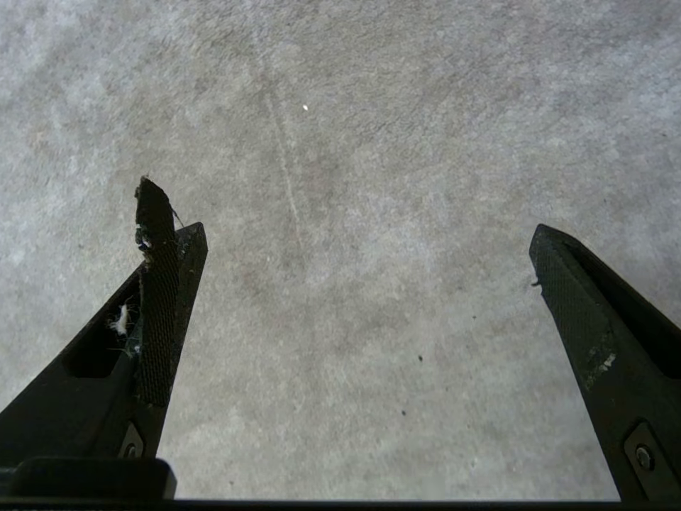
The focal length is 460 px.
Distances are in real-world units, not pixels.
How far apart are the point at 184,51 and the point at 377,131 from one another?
0.578 feet

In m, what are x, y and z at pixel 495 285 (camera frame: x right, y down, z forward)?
(0.110, 0.021, 0.329)

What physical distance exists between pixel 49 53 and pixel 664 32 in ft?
1.575

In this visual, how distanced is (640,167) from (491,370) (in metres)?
0.167

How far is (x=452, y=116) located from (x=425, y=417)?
8.95 inches

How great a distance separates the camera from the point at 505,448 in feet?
1.132

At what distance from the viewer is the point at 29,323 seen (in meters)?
0.475

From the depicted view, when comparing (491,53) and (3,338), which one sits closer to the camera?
(491,53)

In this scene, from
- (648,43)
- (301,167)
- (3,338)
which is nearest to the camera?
(648,43)

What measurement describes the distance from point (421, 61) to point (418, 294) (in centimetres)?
16.6

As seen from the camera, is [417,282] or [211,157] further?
[211,157]

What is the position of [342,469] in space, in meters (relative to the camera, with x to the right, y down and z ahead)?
(0.002, 0.184, 0.393)

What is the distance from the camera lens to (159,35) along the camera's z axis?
0.378 meters

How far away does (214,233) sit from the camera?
39.4 centimetres

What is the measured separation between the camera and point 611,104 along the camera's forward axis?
291 millimetres

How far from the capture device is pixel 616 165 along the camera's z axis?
11.62 inches

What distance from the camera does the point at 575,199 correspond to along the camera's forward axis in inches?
12.00

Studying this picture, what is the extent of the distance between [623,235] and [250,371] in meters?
0.307

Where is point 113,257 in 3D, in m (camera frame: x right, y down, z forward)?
(-0.213, 0.002, 0.427)

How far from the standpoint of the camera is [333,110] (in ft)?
1.135

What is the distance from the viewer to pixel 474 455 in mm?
354

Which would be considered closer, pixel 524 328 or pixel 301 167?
pixel 524 328

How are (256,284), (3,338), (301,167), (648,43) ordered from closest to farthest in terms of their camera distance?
1. (648,43)
2. (301,167)
3. (256,284)
4. (3,338)
